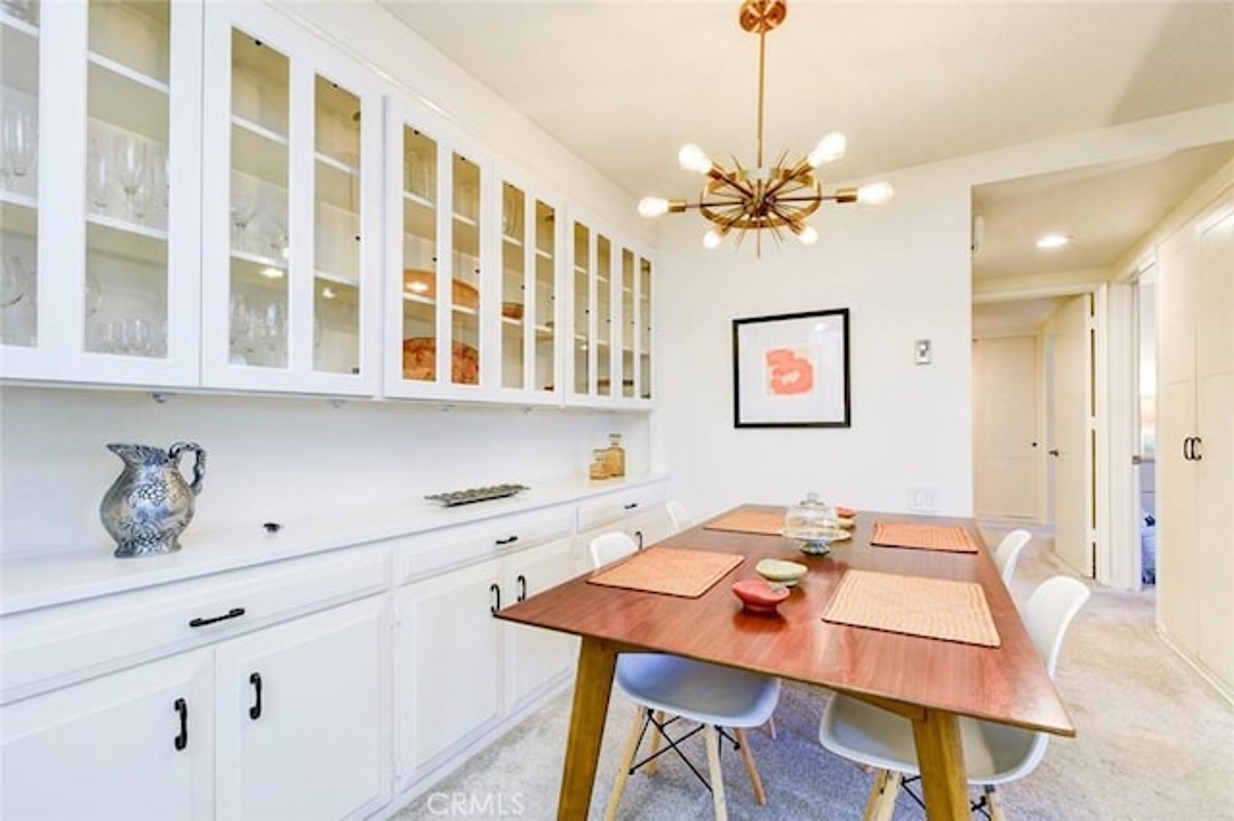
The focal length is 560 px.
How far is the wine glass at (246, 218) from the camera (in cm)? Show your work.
Edges: (246, 195), (238, 249)
Actual size ≈ 14.9 cm
Apparent size = √((246 − 238)² + (249 − 195)²) = 55 px
Depth = focal length × actual size ÷ apparent size = 560 × 14.9 ÷ 55 = 151.7 cm
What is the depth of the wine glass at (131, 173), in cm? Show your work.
Edges: (131, 135), (131, 220)
Actual size ≈ 20.5 cm
Apparent size = 220 − 135 = 85 px
Depth = focal length × actual size ÷ apparent size = 560 × 20.5 ÷ 85 = 135.1 cm
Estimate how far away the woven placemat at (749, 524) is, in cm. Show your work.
Edges: (705, 524), (784, 530)
Actual size ≈ 32.4 cm
Apparent size = √((784 − 705)² + (530 − 524)²) = 79 px
Depth = focal length × actual size ÷ apparent size = 560 × 32.4 ÷ 79 = 229.7 cm
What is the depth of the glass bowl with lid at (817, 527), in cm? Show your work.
Edges: (790, 506), (834, 542)
Actual size ≈ 19.0 cm
Apparent size = √((834 − 790)² + (542 − 506)²) = 57 px
Depth = focal length × actual size ÷ apparent size = 560 × 19.0 ÷ 57 = 186.7 cm
